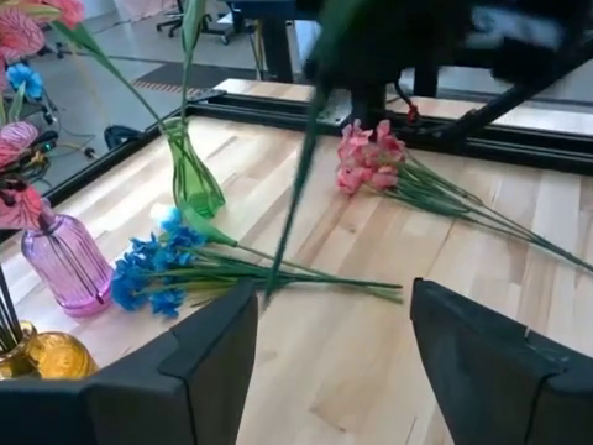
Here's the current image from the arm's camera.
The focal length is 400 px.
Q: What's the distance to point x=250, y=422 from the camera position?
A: Close to 12.6 inches.
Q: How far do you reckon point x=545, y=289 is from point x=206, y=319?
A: Estimated: 15.8 inches.
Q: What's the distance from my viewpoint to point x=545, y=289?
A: 15.0 inches, roughly.
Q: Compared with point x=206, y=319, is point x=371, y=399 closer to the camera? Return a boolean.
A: false
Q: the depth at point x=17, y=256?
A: 20.6 inches from the camera.
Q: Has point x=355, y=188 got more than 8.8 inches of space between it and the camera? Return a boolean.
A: true
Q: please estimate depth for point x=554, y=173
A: 20.3 inches, roughly.
